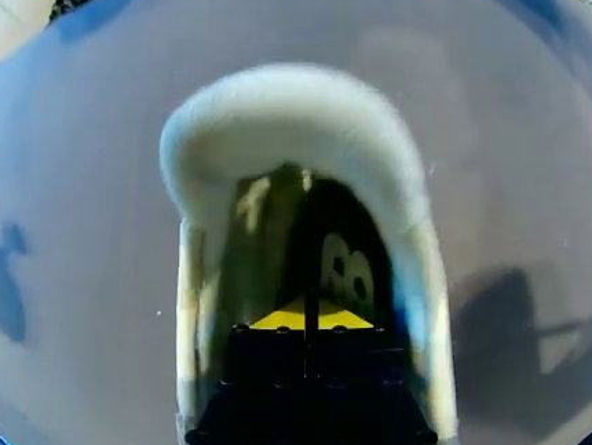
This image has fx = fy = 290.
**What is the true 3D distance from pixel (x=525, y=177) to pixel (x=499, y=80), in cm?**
around 7.1 centimeters

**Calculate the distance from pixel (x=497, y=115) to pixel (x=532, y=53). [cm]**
around 8.7 centimeters

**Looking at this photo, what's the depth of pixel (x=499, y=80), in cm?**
around 14.9 centimeters

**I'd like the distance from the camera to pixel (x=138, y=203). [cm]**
around 16.8 centimeters

